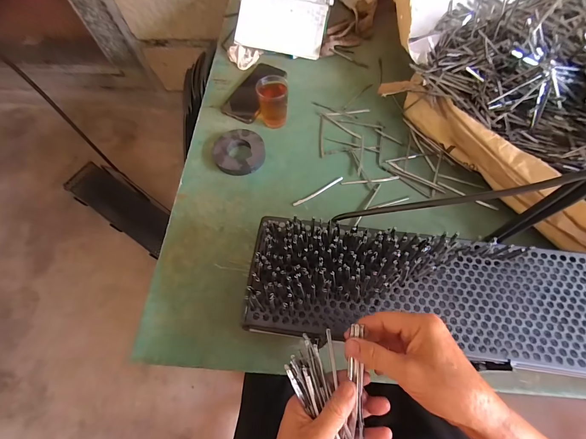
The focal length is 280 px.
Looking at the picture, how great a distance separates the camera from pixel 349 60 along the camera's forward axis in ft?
2.105

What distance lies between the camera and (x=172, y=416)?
2.860 feet

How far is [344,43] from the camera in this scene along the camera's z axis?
2.183ft

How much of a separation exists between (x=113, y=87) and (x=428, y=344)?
1733 mm

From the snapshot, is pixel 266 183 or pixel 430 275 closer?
pixel 430 275

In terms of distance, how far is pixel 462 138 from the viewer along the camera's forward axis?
478mm

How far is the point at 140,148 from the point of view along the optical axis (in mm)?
1412

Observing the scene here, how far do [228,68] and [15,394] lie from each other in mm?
1228

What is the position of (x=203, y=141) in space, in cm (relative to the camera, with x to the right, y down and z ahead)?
(-17.8, -15.6, 56.1)

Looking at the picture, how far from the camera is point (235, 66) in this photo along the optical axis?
2.133 ft

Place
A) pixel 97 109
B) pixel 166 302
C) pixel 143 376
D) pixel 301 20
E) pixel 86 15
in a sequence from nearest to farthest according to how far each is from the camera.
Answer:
pixel 166 302
pixel 301 20
pixel 143 376
pixel 86 15
pixel 97 109

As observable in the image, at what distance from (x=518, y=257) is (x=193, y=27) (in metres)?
1.224

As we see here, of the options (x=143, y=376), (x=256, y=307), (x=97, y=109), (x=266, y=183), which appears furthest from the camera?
(x=97, y=109)

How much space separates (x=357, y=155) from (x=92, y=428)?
1132 mm

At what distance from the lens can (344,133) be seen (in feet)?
1.831

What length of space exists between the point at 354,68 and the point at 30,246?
1.349m

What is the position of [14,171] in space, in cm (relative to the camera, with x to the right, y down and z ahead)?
(-129.7, -22.3, 131.3)

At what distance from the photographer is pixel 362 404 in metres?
0.275

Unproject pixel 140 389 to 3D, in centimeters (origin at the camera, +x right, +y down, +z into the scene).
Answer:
(-49.6, 55.2, 91.5)

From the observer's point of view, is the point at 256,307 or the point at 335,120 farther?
the point at 335,120

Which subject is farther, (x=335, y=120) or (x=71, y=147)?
(x=71, y=147)

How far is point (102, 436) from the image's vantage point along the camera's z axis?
2.849 feet

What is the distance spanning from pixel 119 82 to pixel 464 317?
1.738m
